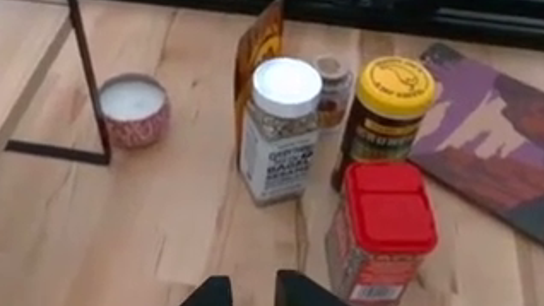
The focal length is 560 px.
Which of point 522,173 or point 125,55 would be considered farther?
point 125,55

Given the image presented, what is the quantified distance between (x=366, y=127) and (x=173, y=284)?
0.171 m

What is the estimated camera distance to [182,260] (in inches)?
15.42

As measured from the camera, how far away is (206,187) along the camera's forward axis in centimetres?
43.9

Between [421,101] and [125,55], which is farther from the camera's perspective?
[125,55]

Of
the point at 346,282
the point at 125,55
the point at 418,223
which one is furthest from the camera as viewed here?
the point at 125,55

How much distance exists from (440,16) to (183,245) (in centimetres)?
36.1

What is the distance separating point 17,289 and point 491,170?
376 millimetres

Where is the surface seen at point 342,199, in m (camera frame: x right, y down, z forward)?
(0.044, 0.030, 0.363)

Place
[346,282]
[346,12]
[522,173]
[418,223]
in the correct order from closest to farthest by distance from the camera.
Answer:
1. [418,223]
2. [346,282]
3. [522,173]
4. [346,12]

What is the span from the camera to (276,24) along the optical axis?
1.384 feet

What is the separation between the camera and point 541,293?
1.324 ft

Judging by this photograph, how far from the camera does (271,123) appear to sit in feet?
1.216

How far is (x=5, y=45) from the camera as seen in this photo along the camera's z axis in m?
0.310

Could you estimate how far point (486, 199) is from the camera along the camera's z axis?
448 mm

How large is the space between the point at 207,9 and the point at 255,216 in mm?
269

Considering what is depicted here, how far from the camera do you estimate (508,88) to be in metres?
0.535

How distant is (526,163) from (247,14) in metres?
0.303

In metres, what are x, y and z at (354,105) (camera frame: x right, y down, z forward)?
(0.054, -0.031, 0.389)

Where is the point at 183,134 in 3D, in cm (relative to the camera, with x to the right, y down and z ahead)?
(-7.7, -1.6, 47.5)

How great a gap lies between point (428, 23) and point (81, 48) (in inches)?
14.37

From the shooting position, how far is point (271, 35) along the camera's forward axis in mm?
418
